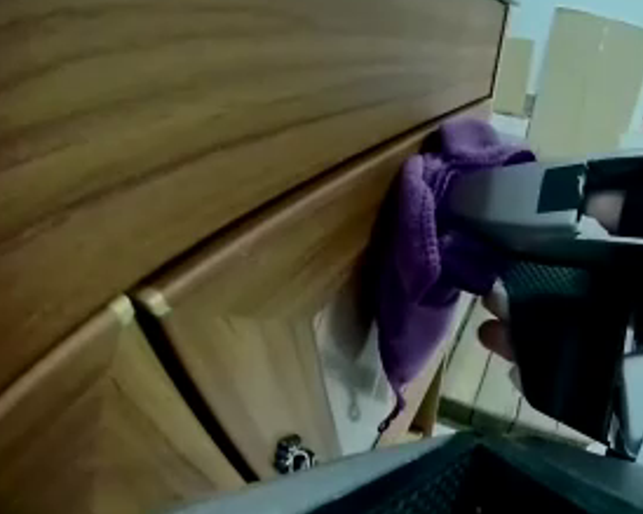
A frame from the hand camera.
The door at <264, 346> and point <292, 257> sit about 0.028 m from each other.
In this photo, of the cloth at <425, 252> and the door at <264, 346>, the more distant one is the cloth.
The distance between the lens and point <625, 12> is 1.259 m.
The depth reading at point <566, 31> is 1.516 m.
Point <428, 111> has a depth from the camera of 0.160 m.
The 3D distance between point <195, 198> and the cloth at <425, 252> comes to 0.092 m.
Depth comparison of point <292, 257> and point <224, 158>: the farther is point <292, 257>.
